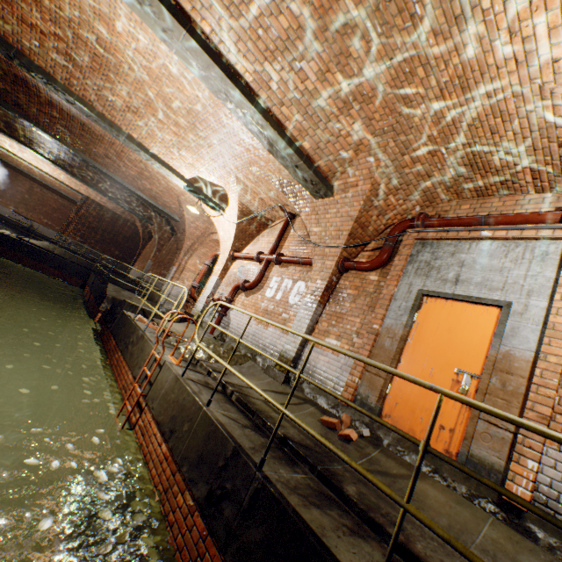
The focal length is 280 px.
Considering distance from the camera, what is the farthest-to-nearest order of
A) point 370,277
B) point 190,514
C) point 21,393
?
point 21,393 → point 370,277 → point 190,514

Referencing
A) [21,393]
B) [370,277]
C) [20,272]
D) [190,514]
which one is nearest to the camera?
[190,514]

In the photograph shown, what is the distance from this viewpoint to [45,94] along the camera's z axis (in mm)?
8586

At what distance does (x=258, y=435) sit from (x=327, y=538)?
4.99 feet

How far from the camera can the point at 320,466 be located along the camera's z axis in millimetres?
3090

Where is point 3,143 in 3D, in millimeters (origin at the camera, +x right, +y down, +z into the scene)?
(-16206, -8039, 16438)

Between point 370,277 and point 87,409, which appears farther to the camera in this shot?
point 87,409

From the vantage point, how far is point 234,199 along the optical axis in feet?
29.3

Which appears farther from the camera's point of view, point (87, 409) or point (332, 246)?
point (87, 409)

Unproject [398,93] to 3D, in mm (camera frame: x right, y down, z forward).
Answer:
(1580, -2527, 3787)

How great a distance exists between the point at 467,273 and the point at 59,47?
30.0 ft

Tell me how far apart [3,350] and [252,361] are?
15.0m

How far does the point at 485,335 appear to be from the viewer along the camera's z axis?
12.4 feet

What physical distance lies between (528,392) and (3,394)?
15.0 meters

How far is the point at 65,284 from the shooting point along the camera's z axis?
57.3 ft

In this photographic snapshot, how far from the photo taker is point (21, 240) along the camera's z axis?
1636cm

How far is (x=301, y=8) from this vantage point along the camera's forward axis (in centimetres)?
332

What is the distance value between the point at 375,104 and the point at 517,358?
152 inches

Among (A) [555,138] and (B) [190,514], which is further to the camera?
(A) [555,138]

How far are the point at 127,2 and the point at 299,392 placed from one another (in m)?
6.47

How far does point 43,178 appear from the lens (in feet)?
70.5

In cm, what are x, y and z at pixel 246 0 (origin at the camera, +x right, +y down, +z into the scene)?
(-42, -341, 342)

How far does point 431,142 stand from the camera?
13.9ft
